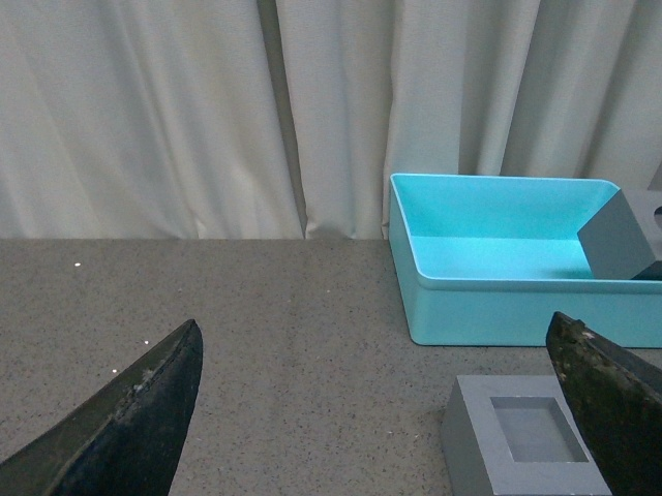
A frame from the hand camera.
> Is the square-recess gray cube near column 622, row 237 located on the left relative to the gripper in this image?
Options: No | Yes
No
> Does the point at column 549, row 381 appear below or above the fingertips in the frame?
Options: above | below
below
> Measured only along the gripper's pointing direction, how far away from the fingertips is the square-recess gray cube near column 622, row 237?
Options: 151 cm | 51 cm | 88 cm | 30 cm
30 cm
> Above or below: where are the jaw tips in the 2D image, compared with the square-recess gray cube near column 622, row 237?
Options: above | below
below
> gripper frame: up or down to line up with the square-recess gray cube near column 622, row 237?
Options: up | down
down
